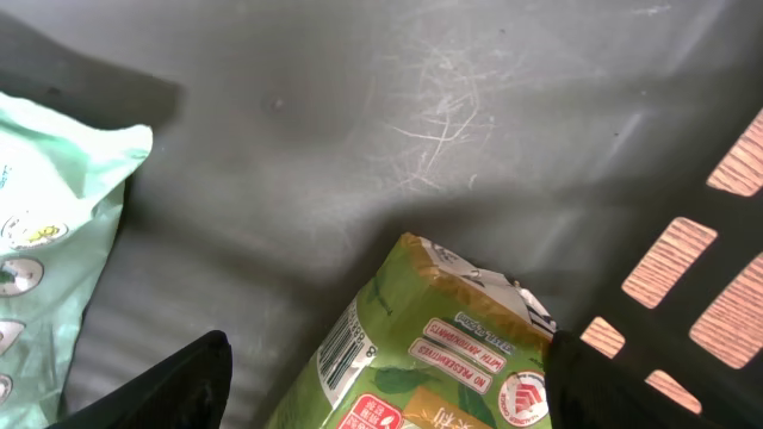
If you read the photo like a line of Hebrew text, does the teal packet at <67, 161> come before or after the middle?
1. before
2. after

2. after

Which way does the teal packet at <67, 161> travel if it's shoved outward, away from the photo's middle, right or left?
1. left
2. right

1. left

